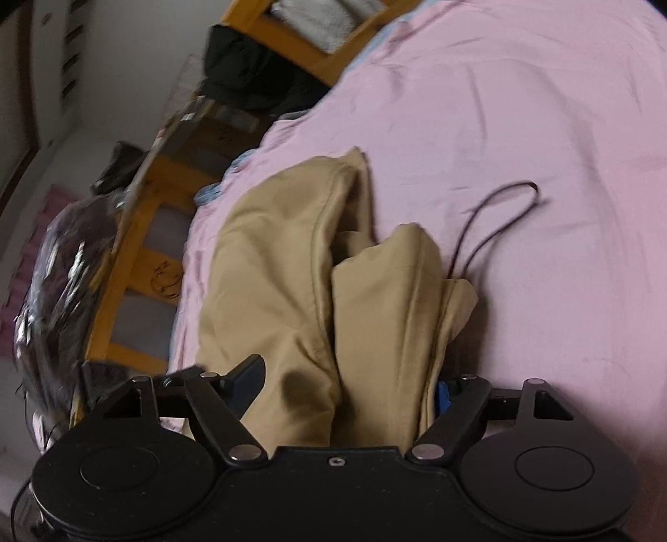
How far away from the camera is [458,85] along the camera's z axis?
20.5cm

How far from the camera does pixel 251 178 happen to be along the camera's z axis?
0.53 m

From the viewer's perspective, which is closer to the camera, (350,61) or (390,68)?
(390,68)

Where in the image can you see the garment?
[271,271]

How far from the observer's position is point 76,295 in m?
0.53

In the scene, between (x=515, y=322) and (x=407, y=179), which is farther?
(x=407, y=179)

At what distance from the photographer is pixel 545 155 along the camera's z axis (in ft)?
0.43

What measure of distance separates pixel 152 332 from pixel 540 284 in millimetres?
812

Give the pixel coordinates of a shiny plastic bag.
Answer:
(54, 271)

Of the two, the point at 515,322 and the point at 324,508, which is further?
the point at 515,322

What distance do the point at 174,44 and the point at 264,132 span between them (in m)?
1.80

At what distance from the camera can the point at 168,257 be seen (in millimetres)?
740

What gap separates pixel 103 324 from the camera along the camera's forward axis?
59.5 cm

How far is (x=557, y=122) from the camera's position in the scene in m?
0.13

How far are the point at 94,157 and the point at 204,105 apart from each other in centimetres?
289.4

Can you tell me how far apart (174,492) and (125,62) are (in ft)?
10.53

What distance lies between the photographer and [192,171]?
0.78 metres

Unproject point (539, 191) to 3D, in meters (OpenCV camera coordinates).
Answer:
(0.103, -0.050, 0.131)

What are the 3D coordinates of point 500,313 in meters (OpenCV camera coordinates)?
(0.077, 0.012, 0.134)
